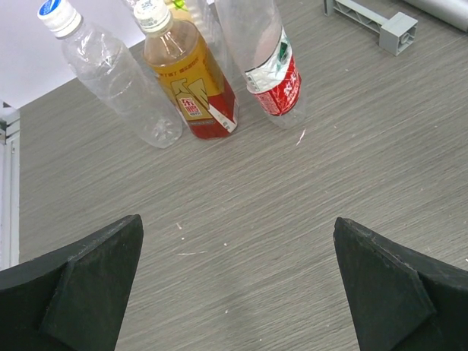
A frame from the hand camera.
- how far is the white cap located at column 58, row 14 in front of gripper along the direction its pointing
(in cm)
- The white cap located at column 58, row 14: 22.2 cm.
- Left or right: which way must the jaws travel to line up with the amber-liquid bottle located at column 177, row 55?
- Should be left.
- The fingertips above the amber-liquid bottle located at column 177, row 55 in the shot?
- No.
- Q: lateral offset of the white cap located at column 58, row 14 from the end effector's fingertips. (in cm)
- From here, 16.2 cm to the left.
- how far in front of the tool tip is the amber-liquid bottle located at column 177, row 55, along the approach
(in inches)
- 8.8 in.
